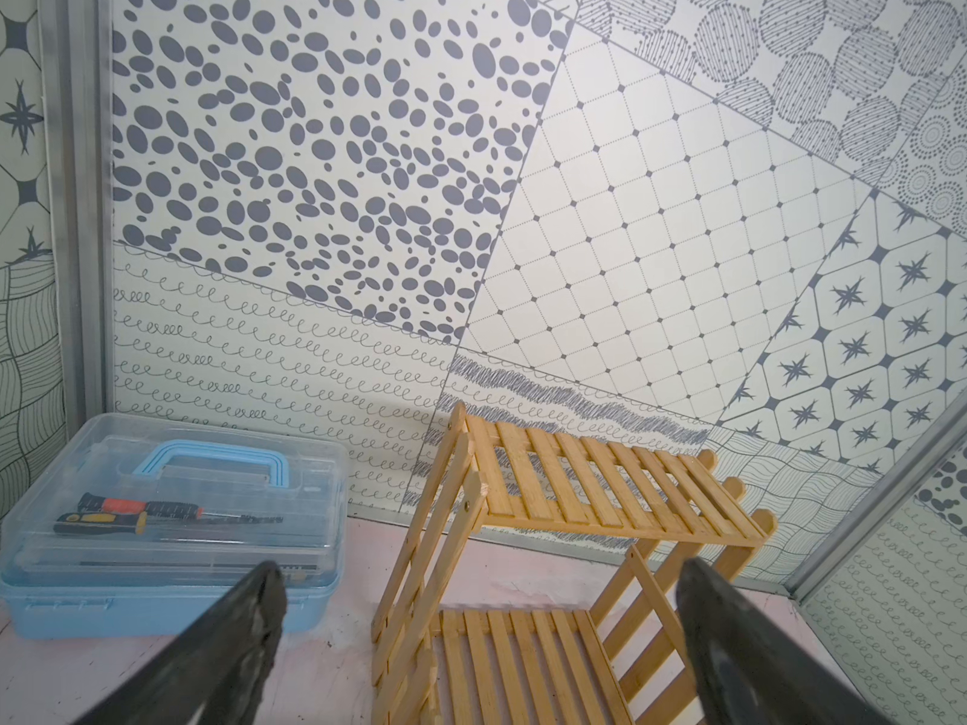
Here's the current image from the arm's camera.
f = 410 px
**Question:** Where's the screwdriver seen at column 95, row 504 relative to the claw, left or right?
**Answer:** Left.

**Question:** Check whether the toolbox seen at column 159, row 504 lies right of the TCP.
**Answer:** No.

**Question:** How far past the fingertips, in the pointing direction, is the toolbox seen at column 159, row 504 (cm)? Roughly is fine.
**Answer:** 22 centimeters.

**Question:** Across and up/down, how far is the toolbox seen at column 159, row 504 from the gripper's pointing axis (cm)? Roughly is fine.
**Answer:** 30 centimeters to the left, 21 centimeters down.

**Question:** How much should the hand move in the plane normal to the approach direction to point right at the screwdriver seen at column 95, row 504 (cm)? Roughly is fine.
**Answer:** 34 centimeters to the left, 19 centimeters down.

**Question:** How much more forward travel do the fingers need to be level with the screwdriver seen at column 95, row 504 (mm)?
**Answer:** 204 millimeters.

